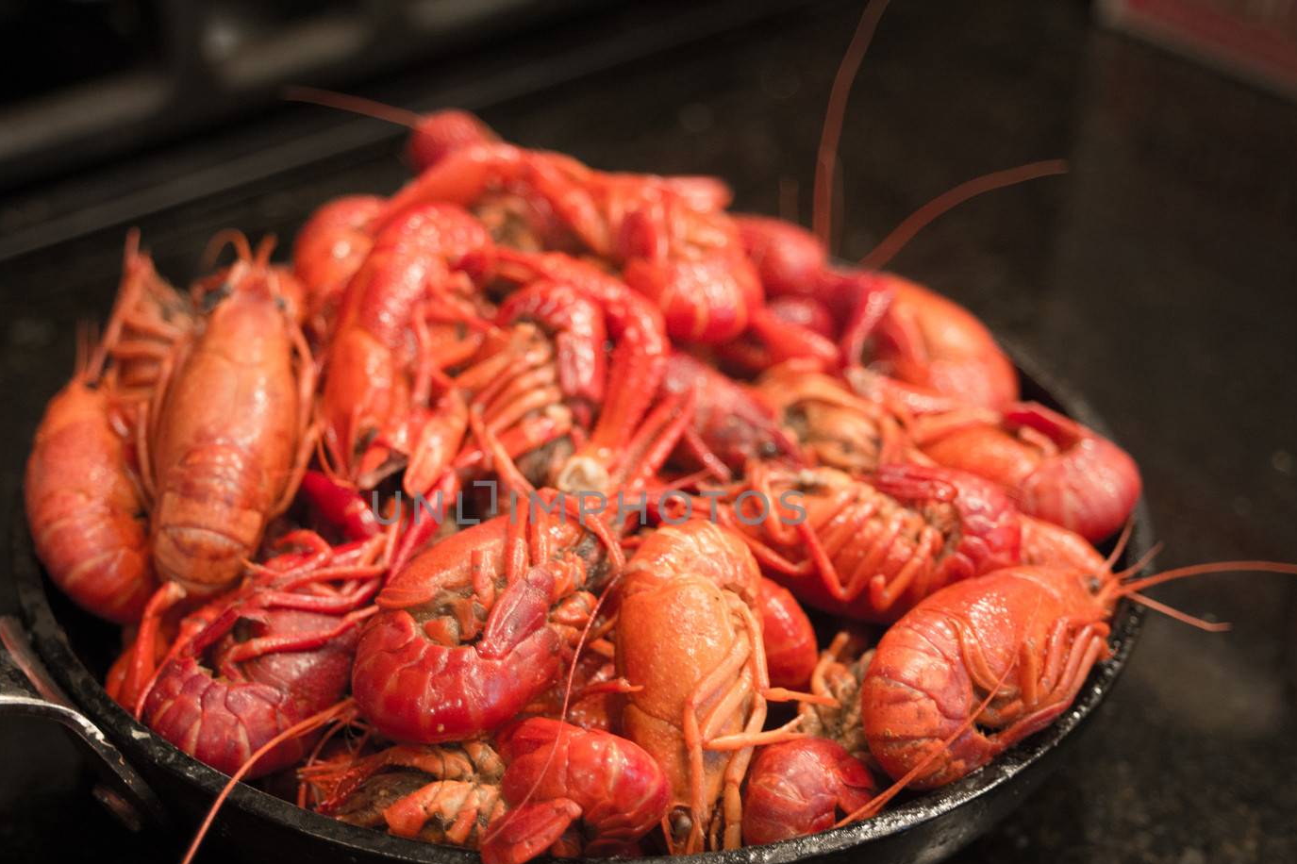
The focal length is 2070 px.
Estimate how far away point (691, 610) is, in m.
0.426
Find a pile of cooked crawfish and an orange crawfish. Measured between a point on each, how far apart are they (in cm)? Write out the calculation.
Pile of cooked crawfish: at (570, 520), depth ~ 44.4 cm
Orange crawfish: at (695, 673), depth ~ 42.1 cm
Gap across the image ~ 4.0 cm
Depth gap = 44.4 - 42.1 = 2.3 cm
Total distance = sqrt(gap across the image**2 + depth gap**2) = sqrt(4.0**2 + 2.3**2) = 4.6 cm
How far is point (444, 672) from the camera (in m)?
0.412
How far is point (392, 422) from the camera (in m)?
0.482
